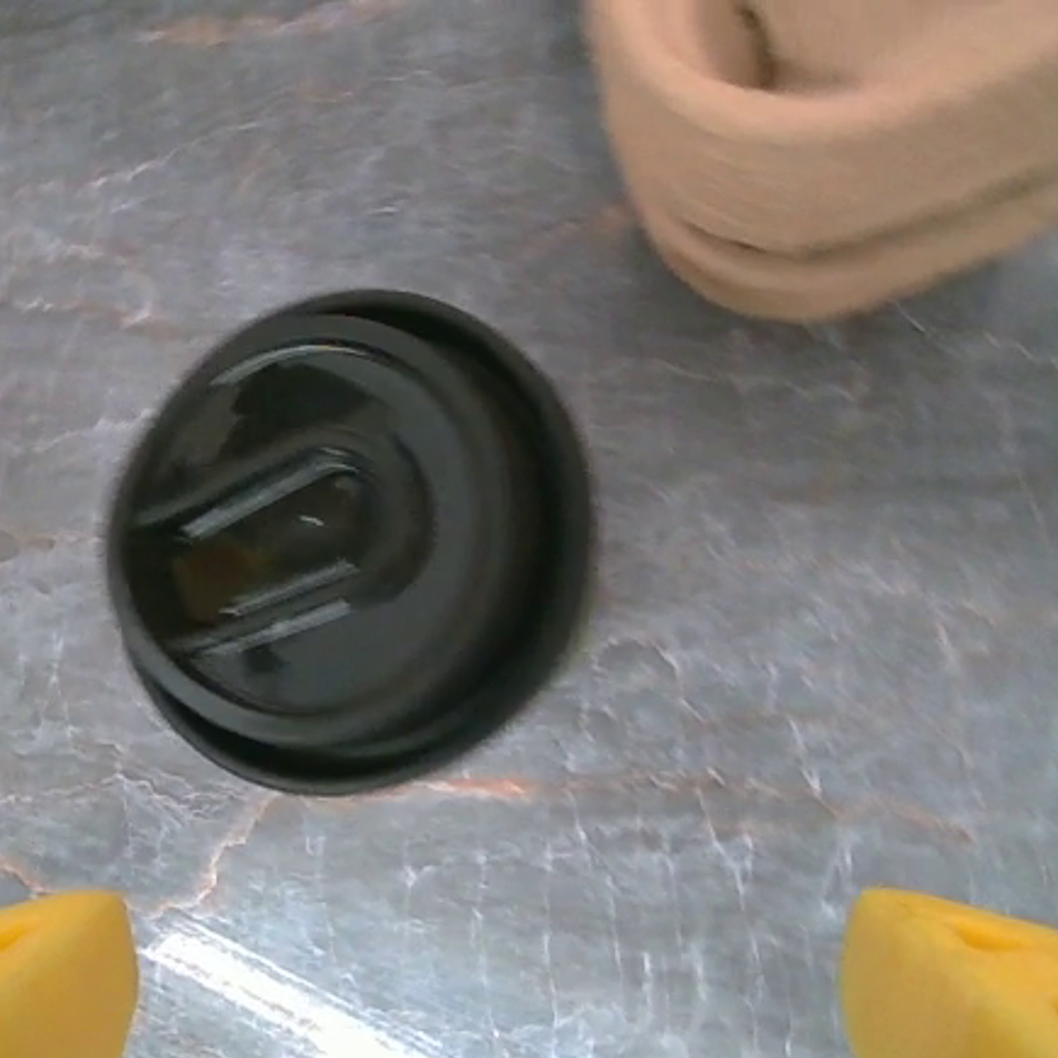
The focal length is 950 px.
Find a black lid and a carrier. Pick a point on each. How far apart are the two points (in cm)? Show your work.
Black lid: at (346, 538), depth ≈ 15.3 cm
Carrier: at (886, 134), depth ≈ 15.5 cm
Gap across the image ≈ 11.1 cm
Depth gap = 15.5 - 15.3 = 0.2 cm
Total distance = sqrt(gap across the image^2 + depth gap^2) = sqrt(11.1^2 + 0.2^2) = 11.1 cm
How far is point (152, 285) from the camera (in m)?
0.312
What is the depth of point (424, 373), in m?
0.152
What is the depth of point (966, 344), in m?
0.250
